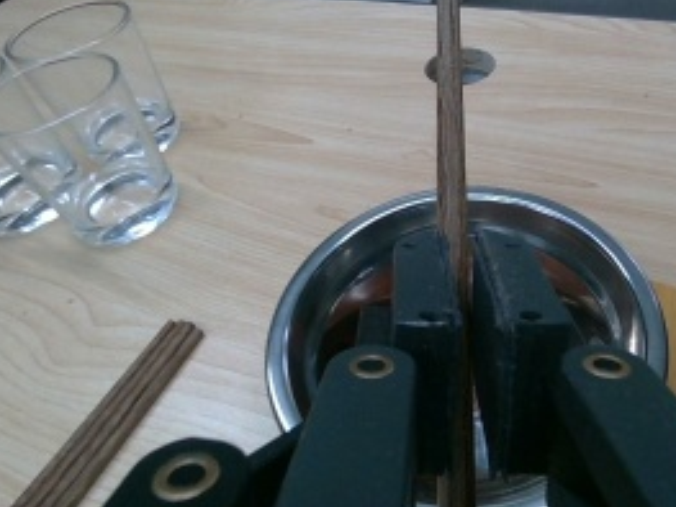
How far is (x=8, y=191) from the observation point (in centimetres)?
37.3

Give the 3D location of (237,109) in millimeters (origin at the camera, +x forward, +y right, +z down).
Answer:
(407, -70, -103)

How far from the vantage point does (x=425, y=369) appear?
3.03 inches

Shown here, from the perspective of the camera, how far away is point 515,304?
0.08m

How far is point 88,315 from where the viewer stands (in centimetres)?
30.7

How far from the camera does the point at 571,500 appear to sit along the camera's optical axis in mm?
68

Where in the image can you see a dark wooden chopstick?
[453, 127]

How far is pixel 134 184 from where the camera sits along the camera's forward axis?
1.063 feet

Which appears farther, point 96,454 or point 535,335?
point 96,454

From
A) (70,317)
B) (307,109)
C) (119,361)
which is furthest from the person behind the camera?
(307,109)

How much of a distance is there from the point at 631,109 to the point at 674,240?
0.11m

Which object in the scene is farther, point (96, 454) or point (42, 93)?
point (42, 93)

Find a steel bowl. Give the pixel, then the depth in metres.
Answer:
(613,271), 0.191 metres

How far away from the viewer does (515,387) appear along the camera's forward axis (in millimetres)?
74

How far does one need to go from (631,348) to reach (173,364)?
195 millimetres

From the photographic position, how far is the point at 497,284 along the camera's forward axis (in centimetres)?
8.4

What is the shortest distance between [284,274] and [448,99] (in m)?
0.19

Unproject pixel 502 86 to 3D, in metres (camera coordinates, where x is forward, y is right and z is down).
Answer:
(0.357, 0.109, -0.111)

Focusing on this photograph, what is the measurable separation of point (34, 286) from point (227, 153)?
134 millimetres
